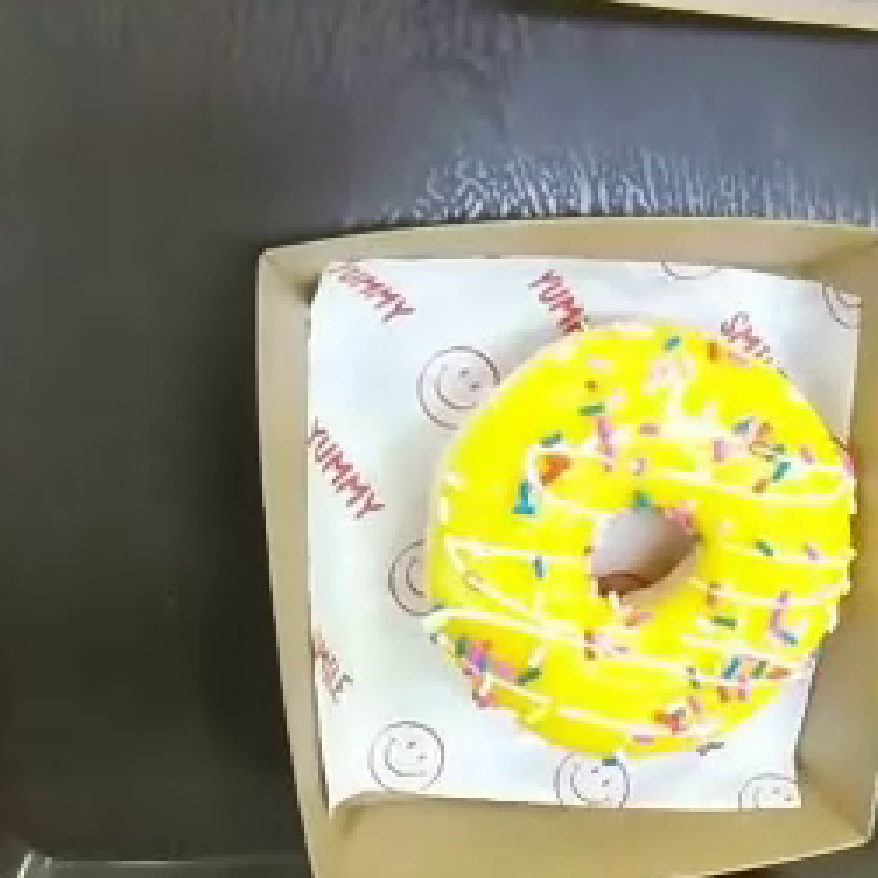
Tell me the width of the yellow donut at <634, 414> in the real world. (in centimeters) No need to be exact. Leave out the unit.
9
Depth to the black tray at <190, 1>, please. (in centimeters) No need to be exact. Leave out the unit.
25
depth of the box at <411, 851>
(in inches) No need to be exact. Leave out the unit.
11
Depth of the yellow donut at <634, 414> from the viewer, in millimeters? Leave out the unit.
255
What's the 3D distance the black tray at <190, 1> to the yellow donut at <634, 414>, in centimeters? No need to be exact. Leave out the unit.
13
